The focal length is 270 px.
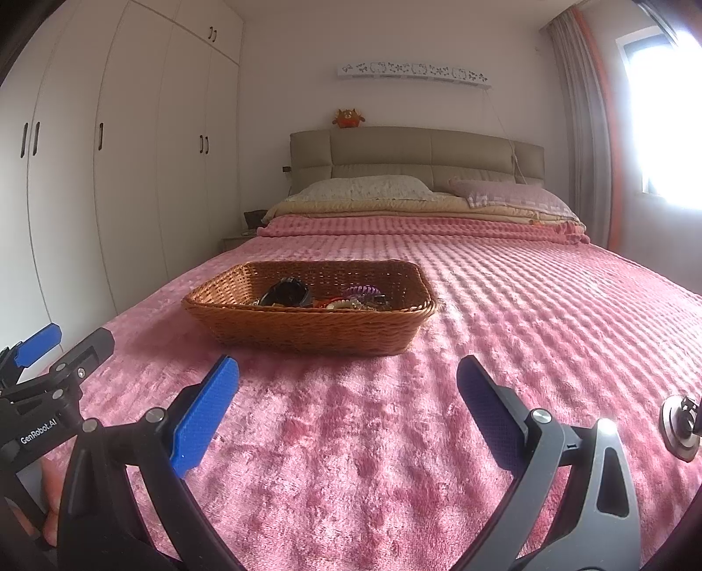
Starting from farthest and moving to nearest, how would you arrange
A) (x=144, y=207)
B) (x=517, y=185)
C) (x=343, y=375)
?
(x=517, y=185) → (x=144, y=207) → (x=343, y=375)

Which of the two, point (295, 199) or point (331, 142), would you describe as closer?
point (295, 199)

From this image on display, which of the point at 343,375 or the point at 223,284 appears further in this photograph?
the point at 223,284

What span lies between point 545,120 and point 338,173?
1.78 m

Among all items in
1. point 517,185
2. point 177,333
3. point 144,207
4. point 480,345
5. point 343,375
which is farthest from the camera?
point 517,185

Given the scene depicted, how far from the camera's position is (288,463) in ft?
0.50

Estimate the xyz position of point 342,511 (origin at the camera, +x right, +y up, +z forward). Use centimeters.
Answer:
(-0.5, -13.5, 11.9)

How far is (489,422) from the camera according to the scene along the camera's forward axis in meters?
0.08

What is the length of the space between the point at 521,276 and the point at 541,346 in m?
0.29

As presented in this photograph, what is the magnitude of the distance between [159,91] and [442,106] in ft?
6.07

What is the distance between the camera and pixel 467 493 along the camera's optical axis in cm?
12.0

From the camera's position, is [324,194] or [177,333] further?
[324,194]

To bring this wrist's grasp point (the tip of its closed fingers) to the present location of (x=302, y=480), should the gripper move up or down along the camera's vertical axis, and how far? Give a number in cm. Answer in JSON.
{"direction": "down", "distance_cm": 9.1}

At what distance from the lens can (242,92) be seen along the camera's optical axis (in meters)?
1.65

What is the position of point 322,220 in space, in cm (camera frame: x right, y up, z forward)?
(-11.6, 27.0, 111.2)

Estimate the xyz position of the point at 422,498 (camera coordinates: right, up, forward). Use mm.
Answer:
(44, -131, 124)

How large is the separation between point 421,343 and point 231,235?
1.93m

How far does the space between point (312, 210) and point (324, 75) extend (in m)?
1.28

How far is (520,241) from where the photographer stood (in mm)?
911

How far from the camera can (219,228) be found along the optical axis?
1.71 m

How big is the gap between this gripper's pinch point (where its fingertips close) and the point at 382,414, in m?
0.10

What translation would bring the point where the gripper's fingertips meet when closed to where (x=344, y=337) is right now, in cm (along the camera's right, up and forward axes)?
(-0.7, -1.4, 13.0)

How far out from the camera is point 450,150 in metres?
1.56

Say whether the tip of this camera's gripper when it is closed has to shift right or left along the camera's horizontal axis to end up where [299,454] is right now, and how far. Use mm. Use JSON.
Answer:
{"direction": "left", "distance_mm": 37}

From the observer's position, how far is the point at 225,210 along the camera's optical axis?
1778mm

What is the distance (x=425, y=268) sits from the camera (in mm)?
567

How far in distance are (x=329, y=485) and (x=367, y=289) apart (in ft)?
0.80
